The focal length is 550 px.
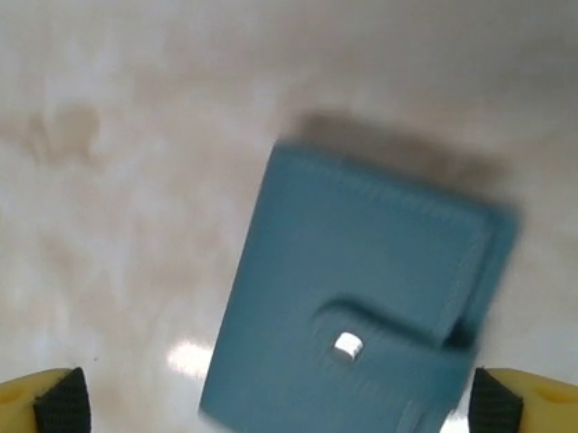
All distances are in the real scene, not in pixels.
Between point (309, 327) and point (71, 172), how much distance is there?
0.123 meters

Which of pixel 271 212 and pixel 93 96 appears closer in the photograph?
pixel 271 212

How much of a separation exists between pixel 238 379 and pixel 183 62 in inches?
4.67

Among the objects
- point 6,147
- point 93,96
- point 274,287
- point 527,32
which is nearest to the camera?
point 527,32

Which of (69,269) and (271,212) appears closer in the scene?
(271,212)

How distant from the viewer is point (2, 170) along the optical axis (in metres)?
0.244

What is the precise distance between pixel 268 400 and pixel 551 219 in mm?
110

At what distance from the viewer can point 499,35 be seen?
163mm

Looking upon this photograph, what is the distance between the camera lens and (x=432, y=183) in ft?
0.576

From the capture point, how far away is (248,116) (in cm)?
19.6

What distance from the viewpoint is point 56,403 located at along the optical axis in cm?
8.2

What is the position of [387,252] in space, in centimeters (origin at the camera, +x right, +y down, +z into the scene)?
(3.0, 1.1, 16.9)

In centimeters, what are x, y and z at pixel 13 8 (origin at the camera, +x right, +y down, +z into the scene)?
(-12.1, -9.1, 23.1)

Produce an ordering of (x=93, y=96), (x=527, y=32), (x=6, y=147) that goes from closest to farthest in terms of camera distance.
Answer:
(x=527, y=32), (x=93, y=96), (x=6, y=147)

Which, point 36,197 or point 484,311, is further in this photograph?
point 36,197

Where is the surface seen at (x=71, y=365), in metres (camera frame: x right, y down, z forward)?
(-0.097, 0.067, 0.243)

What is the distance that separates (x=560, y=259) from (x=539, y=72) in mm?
56

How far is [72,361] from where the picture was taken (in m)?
0.242

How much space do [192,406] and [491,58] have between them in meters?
0.169

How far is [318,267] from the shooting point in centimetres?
17.8

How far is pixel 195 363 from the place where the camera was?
0.715 ft

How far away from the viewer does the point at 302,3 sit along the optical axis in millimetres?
184
